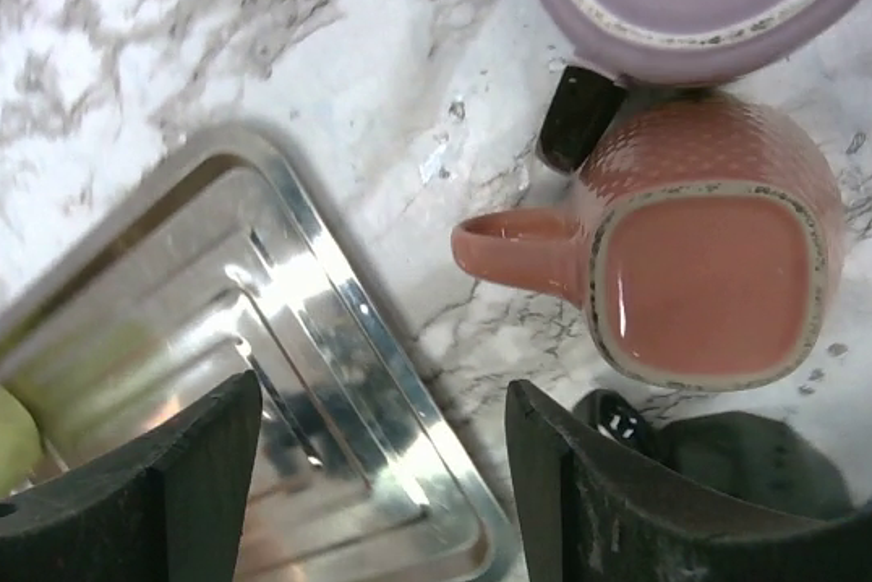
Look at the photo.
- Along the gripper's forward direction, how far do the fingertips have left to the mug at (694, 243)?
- Estimated 1.0 inches.
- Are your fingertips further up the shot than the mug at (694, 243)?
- No.
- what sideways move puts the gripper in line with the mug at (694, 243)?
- 2.8 inches right, roughly.
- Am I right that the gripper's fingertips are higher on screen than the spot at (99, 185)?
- No.
